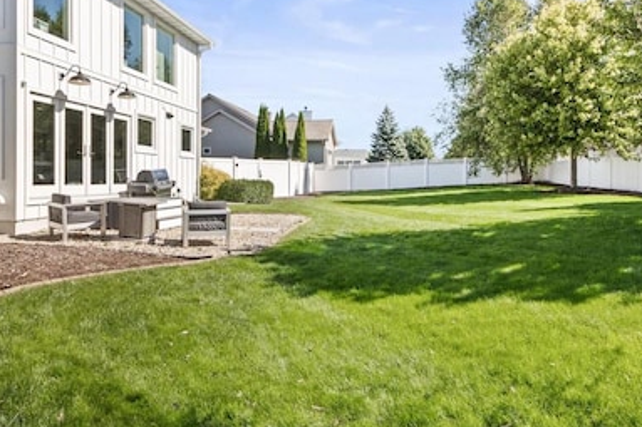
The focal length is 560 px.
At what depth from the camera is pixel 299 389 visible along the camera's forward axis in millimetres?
3608

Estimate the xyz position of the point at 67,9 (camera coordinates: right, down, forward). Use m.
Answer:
(-4.84, -3.93, 10.74)

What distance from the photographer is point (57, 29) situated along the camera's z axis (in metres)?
10.5

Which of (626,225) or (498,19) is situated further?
(498,19)

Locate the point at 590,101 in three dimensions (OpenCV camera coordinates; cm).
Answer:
(929, -387, 1871)

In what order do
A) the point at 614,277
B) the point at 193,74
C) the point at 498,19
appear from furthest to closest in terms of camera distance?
1. the point at 498,19
2. the point at 193,74
3. the point at 614,277

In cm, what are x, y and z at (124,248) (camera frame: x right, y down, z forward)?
(-287, 50, 846)

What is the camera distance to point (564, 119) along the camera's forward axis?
19.0 m

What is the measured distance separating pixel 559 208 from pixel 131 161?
33.2 feet

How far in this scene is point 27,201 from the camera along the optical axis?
31.8 ft

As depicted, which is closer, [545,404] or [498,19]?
[545,404]

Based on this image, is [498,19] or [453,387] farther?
[498,19]

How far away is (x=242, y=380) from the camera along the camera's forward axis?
372cm

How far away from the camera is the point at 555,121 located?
1944cm

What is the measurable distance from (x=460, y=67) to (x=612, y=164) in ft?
45.7

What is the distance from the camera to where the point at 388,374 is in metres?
3.76

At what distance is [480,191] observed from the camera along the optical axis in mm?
23099

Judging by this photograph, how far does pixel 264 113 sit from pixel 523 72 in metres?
17.9

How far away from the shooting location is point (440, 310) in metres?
4.85

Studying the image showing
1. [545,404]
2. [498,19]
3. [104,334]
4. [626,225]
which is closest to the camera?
[545,404]

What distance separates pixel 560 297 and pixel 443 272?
1494 millimetres

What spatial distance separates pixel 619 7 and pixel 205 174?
13.9 m

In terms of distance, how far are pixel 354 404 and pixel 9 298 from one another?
381 centimetres
